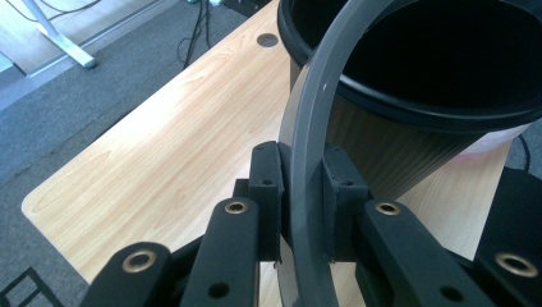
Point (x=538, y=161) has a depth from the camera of 119.3 centimetres.
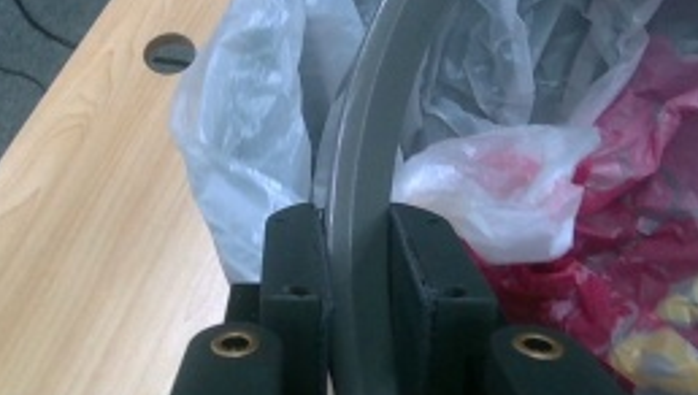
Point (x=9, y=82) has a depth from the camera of 121.0 centimetres.
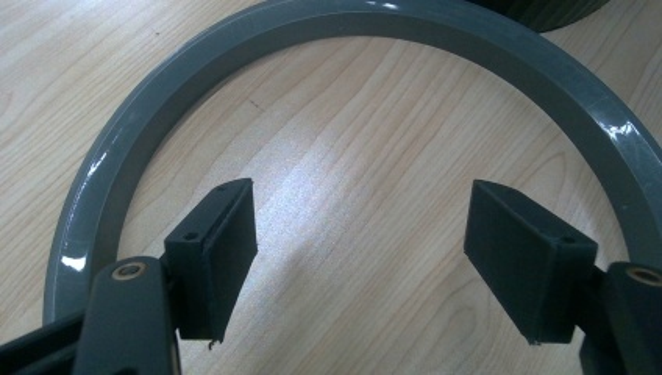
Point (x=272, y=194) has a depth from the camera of 15.8 centimetres.
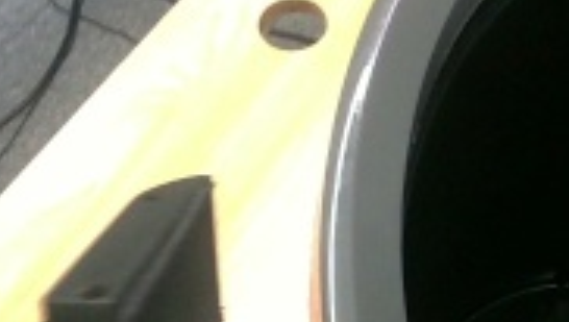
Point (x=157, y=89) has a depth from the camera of 47.3 centimetres.
